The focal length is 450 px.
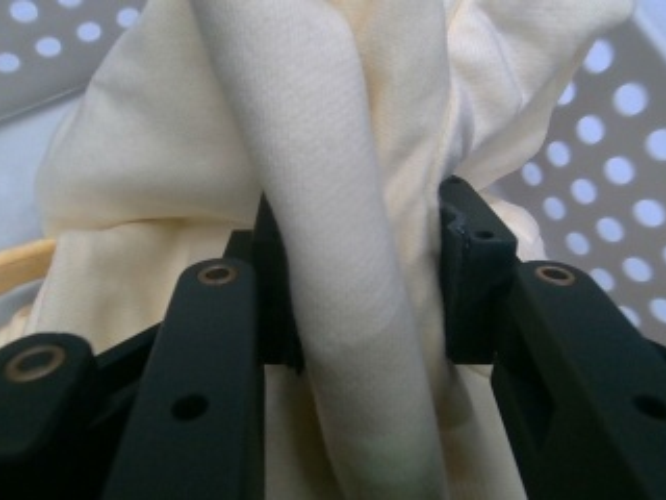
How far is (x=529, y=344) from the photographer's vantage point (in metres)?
0.073

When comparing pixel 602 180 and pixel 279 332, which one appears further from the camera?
pixel 602 180

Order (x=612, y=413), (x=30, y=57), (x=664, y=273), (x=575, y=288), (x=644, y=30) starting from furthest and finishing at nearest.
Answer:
(x=30, y=57), (x=664, y=273), (x=644, y=30), (x=575, y=288), (x=612, y=413)

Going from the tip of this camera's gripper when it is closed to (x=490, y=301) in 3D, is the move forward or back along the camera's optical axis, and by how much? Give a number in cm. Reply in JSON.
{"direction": "back", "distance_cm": 2.3}

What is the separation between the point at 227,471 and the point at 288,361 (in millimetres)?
40

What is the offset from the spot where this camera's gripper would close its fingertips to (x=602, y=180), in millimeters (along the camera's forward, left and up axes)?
(33, -80, 17)

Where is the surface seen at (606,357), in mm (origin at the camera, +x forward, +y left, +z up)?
(61, -37, -15)

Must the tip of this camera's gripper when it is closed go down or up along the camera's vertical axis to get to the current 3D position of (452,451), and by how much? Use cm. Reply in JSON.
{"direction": "down", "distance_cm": 4.2}

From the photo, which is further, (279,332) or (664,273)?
(664,273)

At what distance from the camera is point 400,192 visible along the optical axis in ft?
0.289

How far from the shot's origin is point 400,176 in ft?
0.289

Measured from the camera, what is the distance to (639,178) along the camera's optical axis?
0.425 feet

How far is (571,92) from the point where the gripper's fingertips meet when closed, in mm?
86

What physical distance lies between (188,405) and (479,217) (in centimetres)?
6.3

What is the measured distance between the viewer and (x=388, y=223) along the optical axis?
0.260 ft

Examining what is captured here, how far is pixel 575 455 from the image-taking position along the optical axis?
58mm

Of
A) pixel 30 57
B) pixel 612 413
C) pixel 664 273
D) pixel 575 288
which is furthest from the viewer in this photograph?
pixel 30 57

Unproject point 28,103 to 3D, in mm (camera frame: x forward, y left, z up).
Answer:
(172, 117, 56)

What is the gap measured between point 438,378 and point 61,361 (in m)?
0.064

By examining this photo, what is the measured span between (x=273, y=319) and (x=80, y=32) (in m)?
0.144

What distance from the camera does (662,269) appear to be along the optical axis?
5.34 inches

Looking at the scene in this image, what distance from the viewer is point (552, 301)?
72 mm

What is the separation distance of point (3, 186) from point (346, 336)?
0.516 feet

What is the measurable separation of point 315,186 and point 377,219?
0.012 meters

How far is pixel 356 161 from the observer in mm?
75

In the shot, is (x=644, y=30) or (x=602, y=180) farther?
(x=602, y=180)

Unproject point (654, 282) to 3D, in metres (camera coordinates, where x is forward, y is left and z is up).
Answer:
(0.140, -0.100, -0.010)
